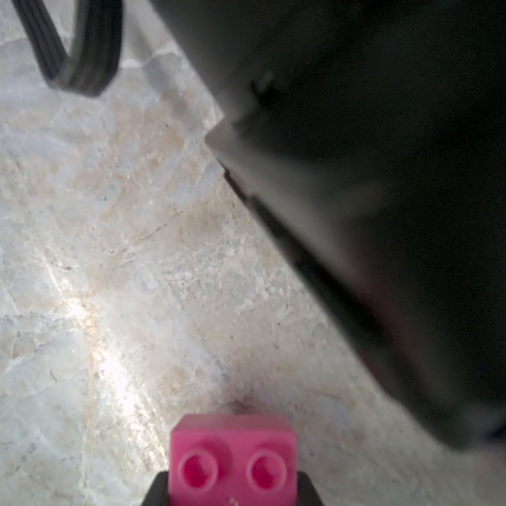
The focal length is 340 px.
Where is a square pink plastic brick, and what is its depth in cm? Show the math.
Location: (233, 480)
Edge pixels: (168, 494), (296, 495)
Size in pixels = √((296 - 168)² + (495 - 494)²) = 128 px
True size ≈ 3.2 cm
Distance = focal length · true size / size in pixels = 340 · 3.2 / 128 = 8.5 cm
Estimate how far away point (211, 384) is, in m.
0.124
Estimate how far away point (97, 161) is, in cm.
12.6
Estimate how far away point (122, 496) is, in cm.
12.6
